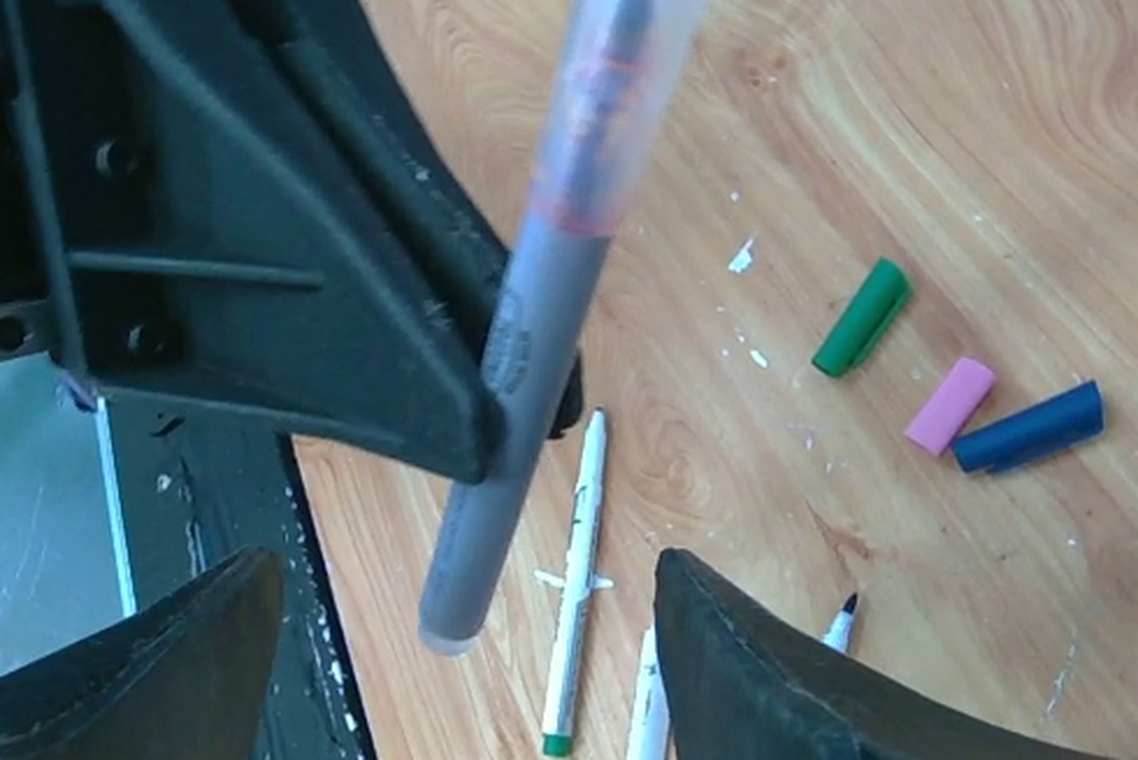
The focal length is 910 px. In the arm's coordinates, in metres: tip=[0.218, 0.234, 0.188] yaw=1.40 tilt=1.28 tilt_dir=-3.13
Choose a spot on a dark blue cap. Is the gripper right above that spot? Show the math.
Dark blue cap: pixel (1071, 417)
Where the gripper would land: (465, 570)
Offset right in the picture ≈ 0.096 m
Offset up in the picture ≈ 0.065 m
Picture right, in the arm's axes = (cos(yaw), sin(yaw)) = (cos(1.40), sin(1.40)) = (0.170, 0.985)
Picture up, in the arm's axes = (-sin(yaw), cos(yaw)) = (-0.985, 0.170)
Move = offset right × picture right + offset up × picture up = 0.096 × (0.170, 0.985) + 0.065 × (-0.985, 0.170) = (-0.048, 0.106) m
Target = tip + move = (0.218, 0.234) + (-0.048, 0.106) = (0.170, 0.340) m
Distance to move = √((-0.048)² + 0.106²) = 0.116 m
Lined up (within 0.02 m)? 0.116 ≥ 0.02, so no
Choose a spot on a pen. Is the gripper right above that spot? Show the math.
Pen: pixel (560, 707)
Where the gripper would land: (465, 570)
Offset right in the picture ≈ -0.075 m, after correcting for the viewing angle (in raw pixels, the point is right of the landing spot)
Offset up in the picture ≈ -0.006 m
Picture right, in the arm's axes = (cos(yaw), sin(yaw)) = (cos(1.40), sin(1.40)) = (0.170, 0.985)
Picture up, in the arm's axes = (-sin(yaw), cos(yaw)) = (-0.985, 0.170)
Move = offset right × picture right + offset up × picture up = -0.075 × (0.170, 0.985) + (-0.006) × (-0.985, 0.170) = (-0.007, -0.075) m
Target = tip + move = (0.218, 0.234) + (-0.007, -0.075) = (0.211, 0.159) m
Distance to move = √((-0.007)² + (-0.075)²) = 0.075 m
Lined up (within 0.02 m)? 0.075 ≥ 0.02, so no
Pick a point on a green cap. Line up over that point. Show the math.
Green cap: pixel (886, 289)
Where the gripper would land: (465, 570)
Offset right in the picture ≈ 0.054 m
Offset up in the picture ≈ 0.121 m
Picture right, in the arm's axes = (cos(yaw), sin(yaw)) = (cos(1.40), sin(1.40)) = (0.170, 0.985)
Picture up, in the arm's axes = (-sin(yaw), cos(yaw)) = (-0.985, 0.170)
Move = offset right × picture right + offset up × picture up = 0.054 × (0.170, 0.985) + 0.121 × (-0.985, 0.170) = (-0.110, 0.074) m
Target = tip + move = (0.218, 0.234) + (-0.110, 0.074) = (0.108, 0.308) m
Distance to move = √((-0.110)² + 0.074²) = 0.133 m
Lined up to begin with (within 0.02 m)? 0.133 ≥ 0.02, so no
